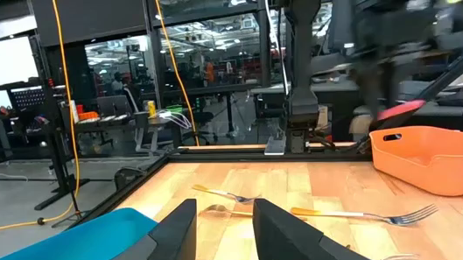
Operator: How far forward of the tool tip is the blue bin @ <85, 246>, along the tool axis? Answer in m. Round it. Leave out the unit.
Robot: 0.25
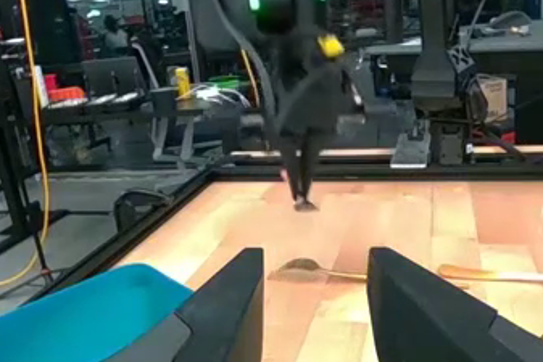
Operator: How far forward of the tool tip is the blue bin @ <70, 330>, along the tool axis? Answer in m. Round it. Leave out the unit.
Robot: 0.26
